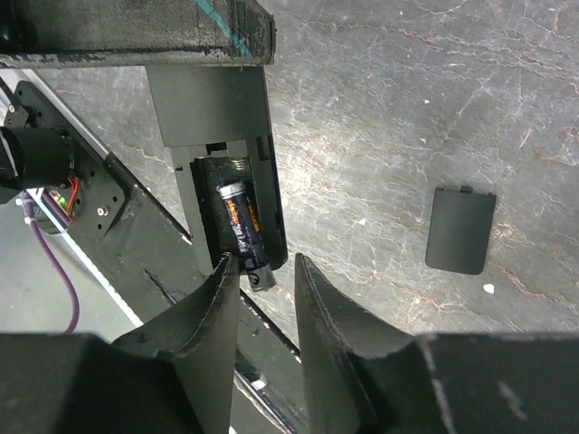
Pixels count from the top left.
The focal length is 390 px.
1. which one is more distant the remote at [219, 108] or the small black cover at [460, 230]
small black cover
2. Depth order question: does the surface at [469, 129] come after the batteries at [242, 226] going away from the camera? Write 1 for yes and 0 for no.
1
3. How much farther from the viewer is the surface at [94, 197] than the surface at [295, 168]? I need it in centimetres.
8.4
4. Please compute the straight-line distance between the small black cover at [460, 230] and the remote at [219, 108]. I need it in centimetres.
20.7
5. Check if the surface at [224, 409] is closer to camera than the surface at [60, 377]. Write 1 for yes and 0 for no.
0
6. Tell me the distance between the surface at [60, 377] and the batteries at [242, 226]. I need it in centimetres.
11.4
7. Which is nearer to the camera, would you say: the surface at [316, 240] or the surface at [312, 316]?
surface at [312, 316]
